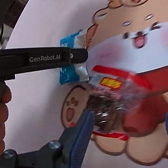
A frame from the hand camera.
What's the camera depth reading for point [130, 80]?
174 millimetres
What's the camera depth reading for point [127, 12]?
212 millimetres
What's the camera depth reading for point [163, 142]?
148 millimetres
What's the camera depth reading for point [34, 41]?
330 millimetres
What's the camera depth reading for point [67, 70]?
221 millimetres
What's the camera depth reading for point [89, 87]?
218 millimetres
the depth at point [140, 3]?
203 millimetres
